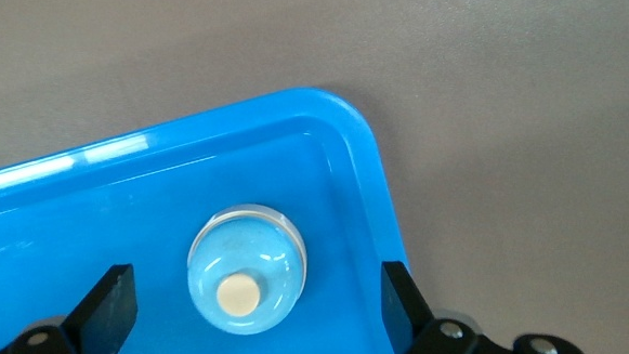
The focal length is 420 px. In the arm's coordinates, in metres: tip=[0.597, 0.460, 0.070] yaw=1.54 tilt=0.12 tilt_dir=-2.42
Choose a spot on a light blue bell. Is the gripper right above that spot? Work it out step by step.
Light blue bell: at (246, 266)
Spot straight below the gripper: (269, 235)
Gap right in the image: about -0.010 m
Gap up in the image: about -0.012 m
Image right, in the arm's axes = (cos(yaw), sin(yaw)) = (cos(1.54), sin(1.54)) = (0.031, 1.000)
Image up, in the arm's axes = (-sin(yaw), cos(yaw)) = (-1.000, 0.031)
Move = gap right * image right + gap up * image up = -0.010 * (0.031, 1.000) + (-0.012) * (-1.000, 0.031) = (0.012, -0.010) m
New position = tip + move = (0.597, 0.460) + (0.012, -0.010) = (0.609, 0.450) m
Length of the move = sqrt(0.012^2 + (-0.010)^2) = 0.016 m
Lined up (within 0.02 m)? 0.016 < 0.02, so yes
